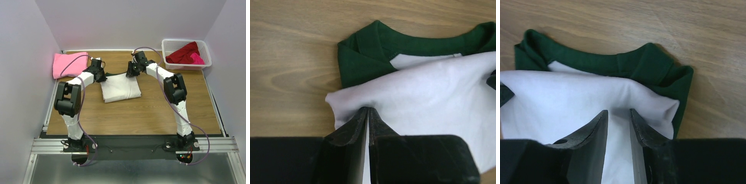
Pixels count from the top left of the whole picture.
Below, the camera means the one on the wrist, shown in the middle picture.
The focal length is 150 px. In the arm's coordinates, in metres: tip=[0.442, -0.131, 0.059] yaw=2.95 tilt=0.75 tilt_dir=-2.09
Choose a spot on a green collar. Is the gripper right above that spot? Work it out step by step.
Green collar: at (403, 42)
Spot straight below the gripper: (360, 101)
Error right in the picture ≈ 0.052 m
Error up in the picture ≈ 0.071 m
Picture right, in the arm's axes = (cos(yaw), sin(yaw)) = (cos(2.95), sin(2.95)) = (-0.982, 0.190)
Picture up, in the arm's axes = (-sin(yaw), cos(yaw)) = (-0.190, -0.982)
Move = error right · picture right + error up · picture up = 0.052 · (-0.982, 0.190) + 0.071 · (-0.190, -0.982) = (-0.065, -0.060) m
Goal = tip + move = (0.442, -0.131) + (-0.065, -0.060) = (0.377, -0.191) m
Length of the move = √((-0.065)² + (-0.060)²) = 0.088 m
Lined up (within 0.02 m)? 0.088 ≥ 0.02, so no
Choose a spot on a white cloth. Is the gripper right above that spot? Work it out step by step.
White cloth: at (430, 95)
Spot straight below the gripper: (360, 101)
Error right in the picture ≈ 0.077 m
Error up in the picture ≈ 0.009 m
Picture right, in the arm's axes = (cos(yaw), sin(yaw)) = (cos(2.95), sin(2.95)) = (-0.982, 0.190)
Picture up, in the arm's axes = (-sin(yaw), cos(yaw)) = (-0.190, -0.982)
Move = error right · picture right + error up · picture up = 0.077 · (-0.982, 0.190) + 0.009 · (-0.190, -0.982) = (-0.077, 0.006) m
Goal = tip + move = (0.442, -0.131) + (-0.077, 0.006) = (0.365, -0.125) m
Length of the move = √((-0.077)² + 0.006²) = 0.077 m
Lined up (within 0.02 m)? 0.077 ≥ 0.02, so no
